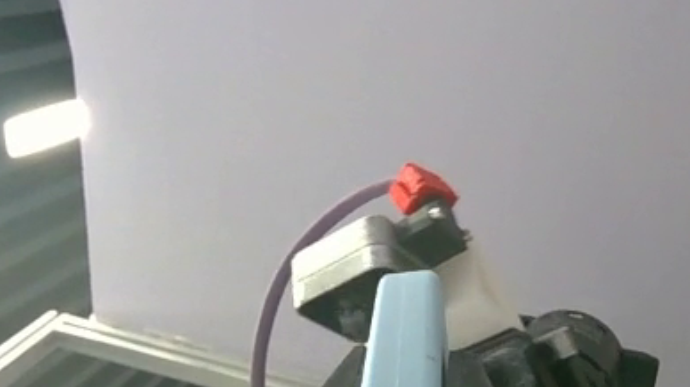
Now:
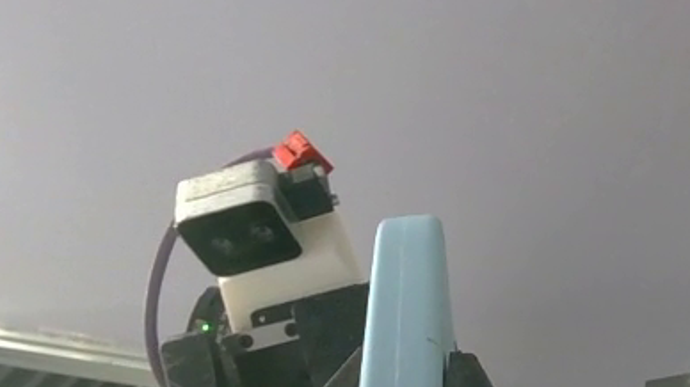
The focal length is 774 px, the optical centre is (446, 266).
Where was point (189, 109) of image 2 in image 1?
[309, 129]
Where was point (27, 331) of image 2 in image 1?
[133, 330]
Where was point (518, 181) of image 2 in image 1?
[625, 224]
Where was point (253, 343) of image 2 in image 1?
hidden
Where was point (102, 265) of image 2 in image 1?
[210, 272]
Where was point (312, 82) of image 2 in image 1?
[429, 111]
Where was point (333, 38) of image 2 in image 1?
[454, 70]
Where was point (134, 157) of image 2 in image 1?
[252, 171]
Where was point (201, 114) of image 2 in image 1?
[320, 135]
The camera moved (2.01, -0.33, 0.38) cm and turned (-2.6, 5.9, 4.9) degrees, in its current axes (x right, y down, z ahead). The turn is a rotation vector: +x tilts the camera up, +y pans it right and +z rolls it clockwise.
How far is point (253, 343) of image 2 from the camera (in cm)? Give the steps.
Match in image 1: hidden, so can't triangulate
Estimated depth ≈ 32.2 cm
